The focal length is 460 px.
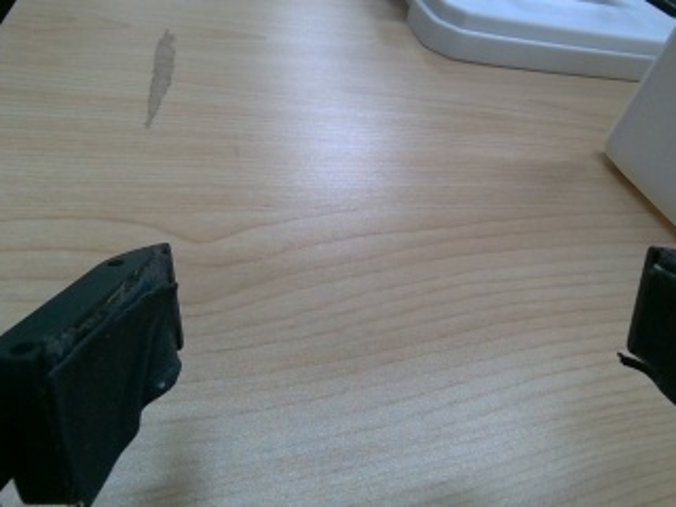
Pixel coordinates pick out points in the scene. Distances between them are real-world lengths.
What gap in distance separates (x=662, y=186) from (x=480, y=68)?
0.450ft

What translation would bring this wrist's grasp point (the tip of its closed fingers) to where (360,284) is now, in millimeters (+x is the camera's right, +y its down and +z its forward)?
(-8, 3, 33)

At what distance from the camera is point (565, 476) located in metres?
0.113

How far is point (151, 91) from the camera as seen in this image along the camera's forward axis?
7.88 inches

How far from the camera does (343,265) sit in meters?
0.150

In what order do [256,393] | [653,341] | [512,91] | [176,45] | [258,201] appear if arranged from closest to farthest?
[653,341], [256,393], [258,201], [176,45], [512,91]

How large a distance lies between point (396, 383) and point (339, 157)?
0.102 metres

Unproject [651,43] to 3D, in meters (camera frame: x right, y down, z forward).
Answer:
(0.213, -0.143, 0.299)

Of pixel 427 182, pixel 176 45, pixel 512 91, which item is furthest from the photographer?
pixel 512 91

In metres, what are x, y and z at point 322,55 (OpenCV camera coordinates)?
(-0.009, -0.110, 0.255)

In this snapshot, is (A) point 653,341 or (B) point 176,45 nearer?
(A) point 653,341

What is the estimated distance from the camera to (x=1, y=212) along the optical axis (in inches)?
5.54

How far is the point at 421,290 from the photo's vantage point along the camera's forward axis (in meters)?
0.148

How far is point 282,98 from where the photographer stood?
215 mm

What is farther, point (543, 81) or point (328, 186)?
point (543, 81)

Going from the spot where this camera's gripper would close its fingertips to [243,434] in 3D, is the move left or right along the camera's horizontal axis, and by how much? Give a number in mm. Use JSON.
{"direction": "left", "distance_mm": 37}

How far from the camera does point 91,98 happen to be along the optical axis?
189mm

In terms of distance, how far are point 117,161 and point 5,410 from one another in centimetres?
12.9

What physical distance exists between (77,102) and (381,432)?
171mm

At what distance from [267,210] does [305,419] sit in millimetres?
76

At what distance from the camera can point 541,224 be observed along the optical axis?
0.184 m

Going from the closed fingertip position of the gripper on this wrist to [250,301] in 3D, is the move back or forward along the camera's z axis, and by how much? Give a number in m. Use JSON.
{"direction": "forward", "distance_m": 0.022}

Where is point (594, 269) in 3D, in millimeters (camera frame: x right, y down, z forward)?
(98, 6, 170)

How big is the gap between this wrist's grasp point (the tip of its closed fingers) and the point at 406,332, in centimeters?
3.0

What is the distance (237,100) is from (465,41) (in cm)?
15.6

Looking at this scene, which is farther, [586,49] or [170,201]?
[586,49]

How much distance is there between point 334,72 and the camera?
0.797ft
